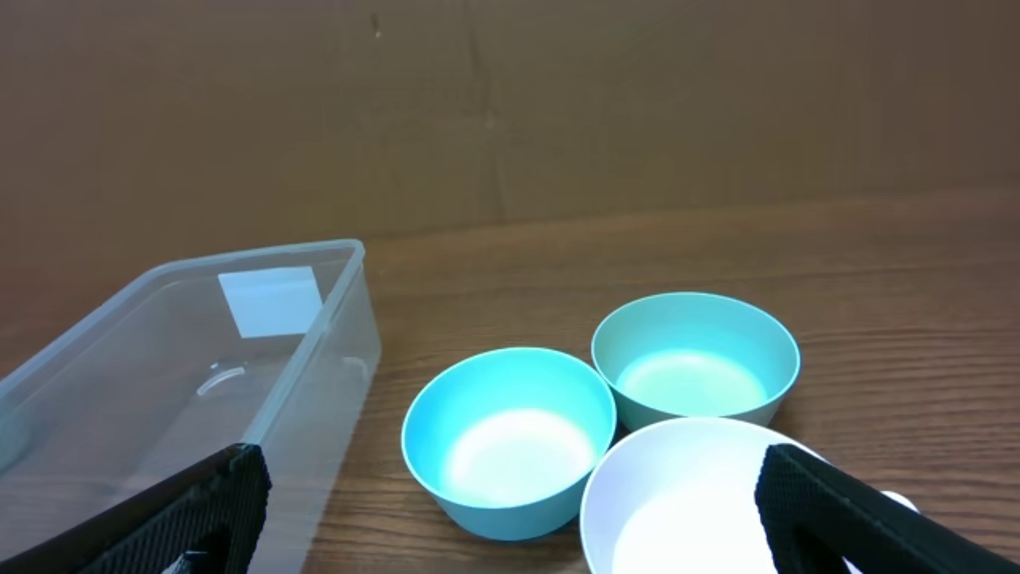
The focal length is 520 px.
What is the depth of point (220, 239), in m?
0.693
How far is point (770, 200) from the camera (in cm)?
58.5
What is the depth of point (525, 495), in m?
0.295
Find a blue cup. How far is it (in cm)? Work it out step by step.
Pixel: (512, 416)
Edges: (463, 526), (544, 350)
Apparent size = sqrt((544 - 463)^2 + (526 - 350)^2) = 194 px
Real size ≈ 11.8 cm
Depth = focal length * real size / apparent size = 520 * 11.8 / 194 = 31.6 cm
